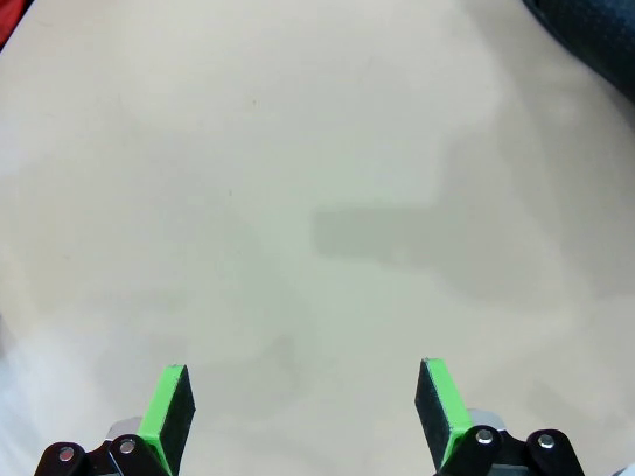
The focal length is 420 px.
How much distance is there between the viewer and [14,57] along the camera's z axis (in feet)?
0.968

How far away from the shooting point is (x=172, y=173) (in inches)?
10.94

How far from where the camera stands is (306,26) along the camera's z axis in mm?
228

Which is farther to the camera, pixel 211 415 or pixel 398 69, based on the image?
pixel 211 415

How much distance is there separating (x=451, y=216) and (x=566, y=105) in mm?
94

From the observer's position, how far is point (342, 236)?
0.841 ft

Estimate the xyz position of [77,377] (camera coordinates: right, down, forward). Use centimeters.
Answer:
(-24.7, 14.3, 37.2)

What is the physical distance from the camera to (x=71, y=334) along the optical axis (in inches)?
13.97

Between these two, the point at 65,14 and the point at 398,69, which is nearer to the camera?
the point at 398,69

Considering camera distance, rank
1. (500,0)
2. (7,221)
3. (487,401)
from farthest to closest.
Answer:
(7,221), (487,401), (500,0)

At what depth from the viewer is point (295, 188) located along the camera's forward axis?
257 millimetres

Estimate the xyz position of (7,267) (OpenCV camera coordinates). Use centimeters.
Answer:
(-32.8, 2.9, 36.4)

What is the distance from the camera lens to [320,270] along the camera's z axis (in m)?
0.266

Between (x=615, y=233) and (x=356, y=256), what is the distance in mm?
162

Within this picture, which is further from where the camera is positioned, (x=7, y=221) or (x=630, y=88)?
(x=7, y=221)

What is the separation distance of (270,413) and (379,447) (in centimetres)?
8.9

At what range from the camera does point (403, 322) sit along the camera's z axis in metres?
0.259

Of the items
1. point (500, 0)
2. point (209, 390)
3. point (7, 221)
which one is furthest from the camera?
point (7, 221)

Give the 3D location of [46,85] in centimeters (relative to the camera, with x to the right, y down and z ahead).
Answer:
(-22.8, -13.2, 29.1)

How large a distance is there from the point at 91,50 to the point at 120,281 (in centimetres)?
18.7

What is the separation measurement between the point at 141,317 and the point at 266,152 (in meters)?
0.175

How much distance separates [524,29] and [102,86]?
0.288 meters

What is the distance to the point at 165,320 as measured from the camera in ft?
1.028
